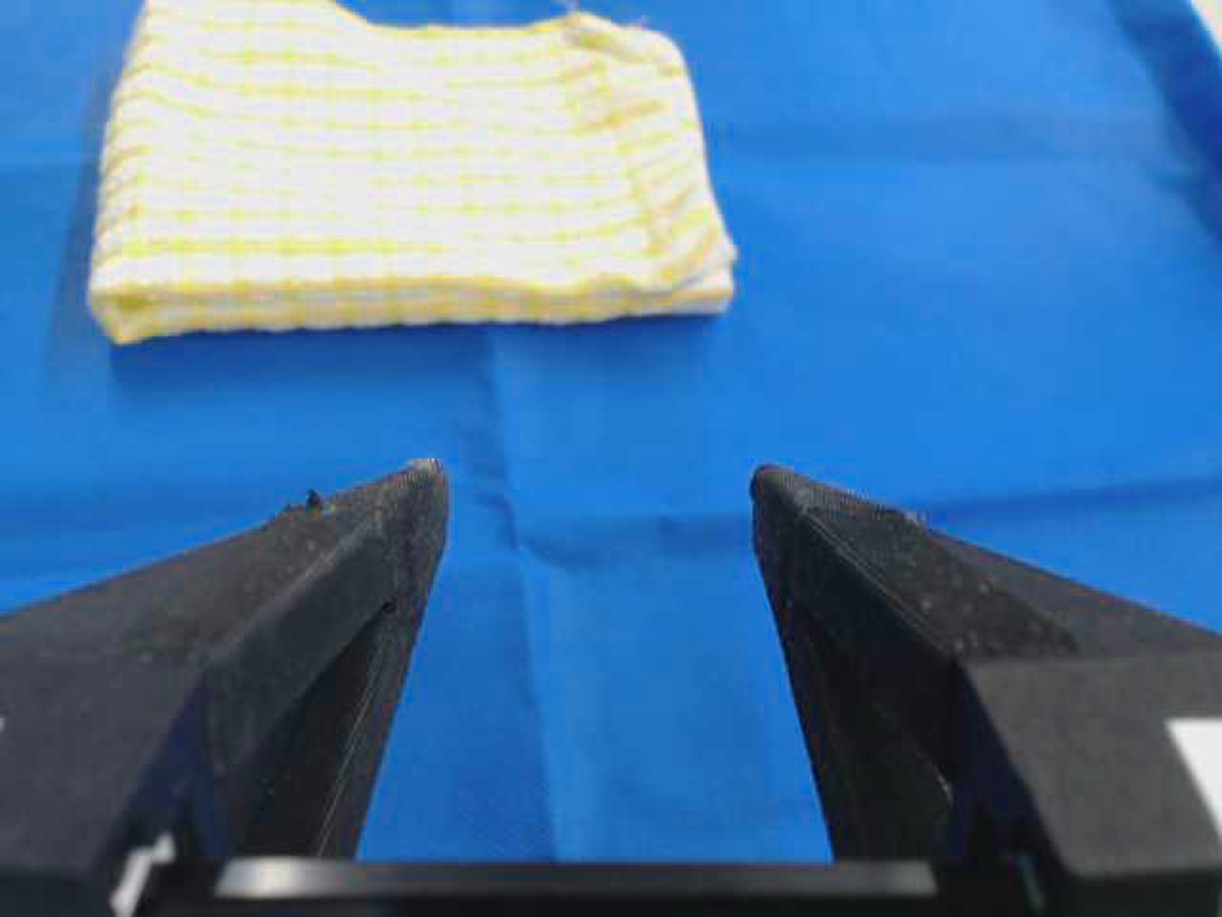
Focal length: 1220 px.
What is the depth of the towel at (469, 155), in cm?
37.2
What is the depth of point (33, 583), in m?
0.295
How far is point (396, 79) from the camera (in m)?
0.402
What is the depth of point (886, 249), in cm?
39.8
